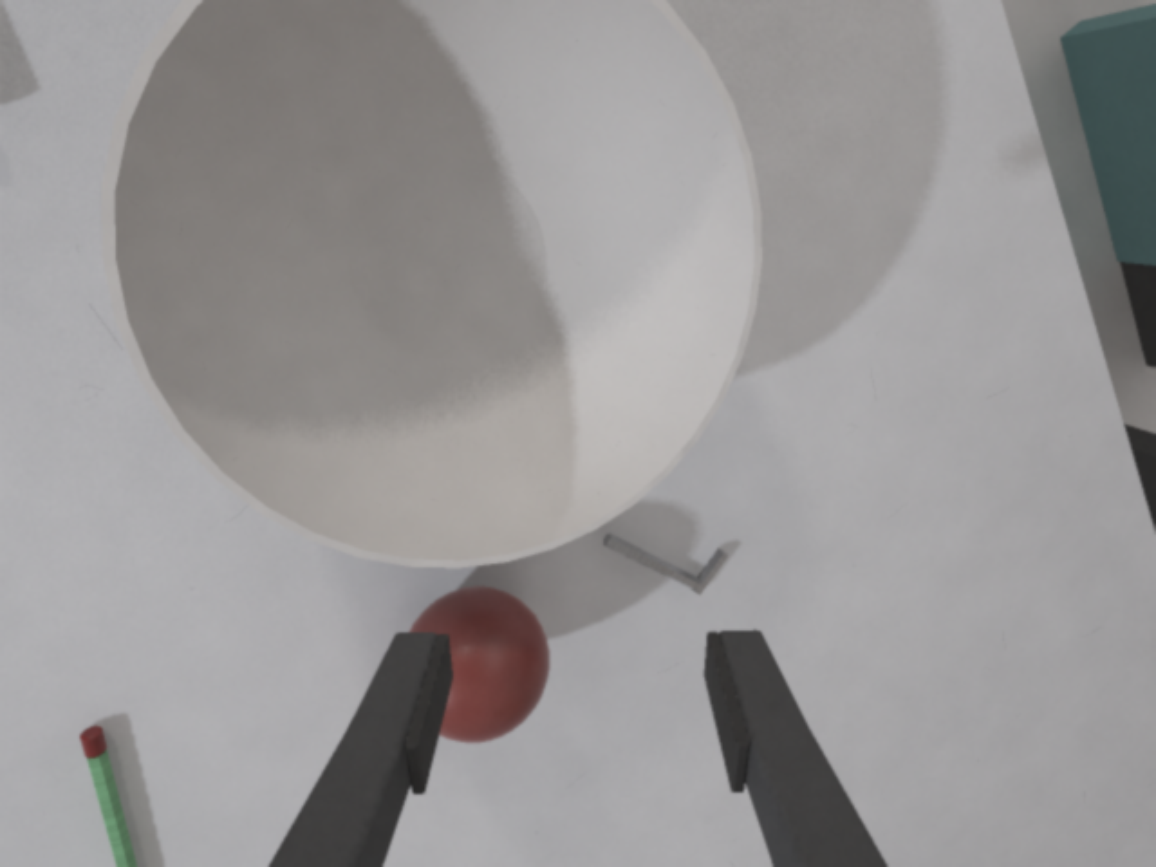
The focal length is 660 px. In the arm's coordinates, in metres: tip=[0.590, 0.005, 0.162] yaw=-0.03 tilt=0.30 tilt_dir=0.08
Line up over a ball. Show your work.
Ball: pixel (488, 661)
Where the gripper would land: (466, 410)
Gap right in the image ≈ -0.004 m
Gap up in the image ≈ -0.093 m
Image right, in the arm's axes = (cos(yaw), sin(yaw)) = (cos(-0.03), sin(-0.03)) = (1.000, -0.030)
Image up, in the arm's axes = (-sin(yaw), cos(yaw)) = (0.030, 1.000)
Move = gap right * image right + gap up * image up = -0.004 * (1.000, -0.030) + (-0.093) * (0.030, 1.000) = (-0.007, -0.093) m
Target = tip + move = (0.590, 0.005) + (-0.007, -0.093) = (0.583, -0.088) m
Distance to move = sqrt((-0.007)^2 + (-0.093)^2) = 0.093 m
Lined up before moving (within 0.02 m)? 0.093 >= 0.02, so no
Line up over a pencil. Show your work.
Pencil: pixel (107, 795)
Where the gripper would land: (466, 410)
Gap right in the image ≈ -0.174 m
Gap up in the image ≈ -0.166 m
Image right, in the arm's axes = (cos(yaw), sin(yaw)) = (cos(-0.03), sin(-0.03)) = (1.000, -0.030)
Image up, in the arm's axes = (-sin(yaw), cos(yaw)) = (0.030, 1.000)
Move = gap right * image right + gap up * image up = -0.174 * (1.000, -0.030) + (-0.166) * (0.030, 1.000) = (-0.179, -0.161) m
Target = tip + move = (0.590, 0.005) + (-0.179, -0.161) = (0.411, -0.156) m
Distance to move = sqrt((-0.179)^2 + (-0.161)^2) = 0.241 m
Lined up before moving (within 0.02 m)? 0.241 >= 0.02, so no
